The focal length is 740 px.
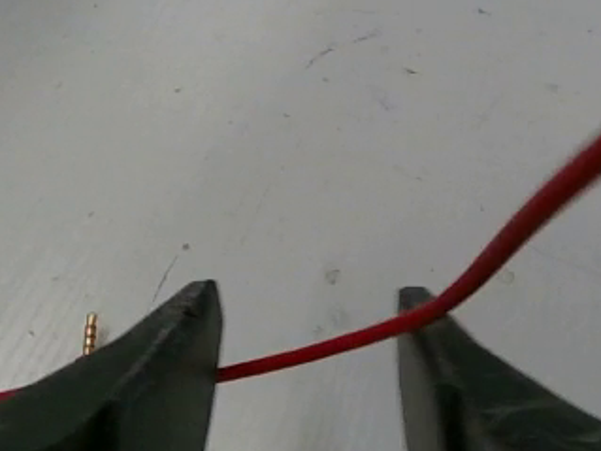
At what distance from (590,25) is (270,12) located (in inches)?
5.37

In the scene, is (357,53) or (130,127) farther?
(357,53)

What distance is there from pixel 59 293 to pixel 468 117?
15.7 cm

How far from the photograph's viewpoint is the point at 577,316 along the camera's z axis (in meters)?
0.23

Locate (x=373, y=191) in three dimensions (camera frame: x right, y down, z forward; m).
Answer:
(0.026, -0.012, 0.255)

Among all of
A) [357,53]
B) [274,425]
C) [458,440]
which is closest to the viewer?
[458,440]

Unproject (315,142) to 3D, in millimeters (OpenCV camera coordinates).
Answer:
(6, -30, 269)

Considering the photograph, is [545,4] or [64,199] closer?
[64,199]

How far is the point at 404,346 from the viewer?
0.14 meters

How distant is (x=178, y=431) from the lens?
0.384 feet

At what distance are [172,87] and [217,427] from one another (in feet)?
0.45

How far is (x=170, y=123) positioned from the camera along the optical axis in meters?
0.28

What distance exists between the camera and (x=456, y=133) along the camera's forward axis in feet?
0.89

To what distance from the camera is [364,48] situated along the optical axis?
30.0 centimetres

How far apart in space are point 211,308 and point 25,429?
0.07m

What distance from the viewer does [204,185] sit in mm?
257

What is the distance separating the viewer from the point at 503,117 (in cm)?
27.6

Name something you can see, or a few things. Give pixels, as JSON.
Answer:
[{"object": "thin red cord", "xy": [592, 151]}]
